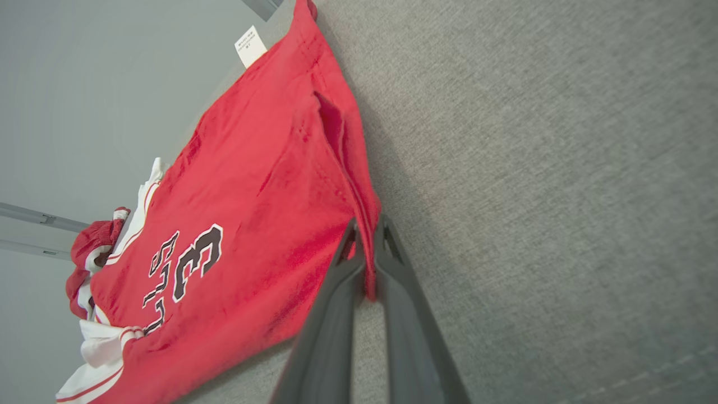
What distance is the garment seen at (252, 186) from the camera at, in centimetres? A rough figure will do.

18 cm

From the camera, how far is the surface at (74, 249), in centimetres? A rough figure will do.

48 cm

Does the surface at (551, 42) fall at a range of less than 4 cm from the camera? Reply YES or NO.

NO

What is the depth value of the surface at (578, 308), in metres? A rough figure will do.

0.08 m

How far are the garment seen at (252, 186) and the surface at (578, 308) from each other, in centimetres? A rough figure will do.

17 cm

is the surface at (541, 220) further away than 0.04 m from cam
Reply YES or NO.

YES

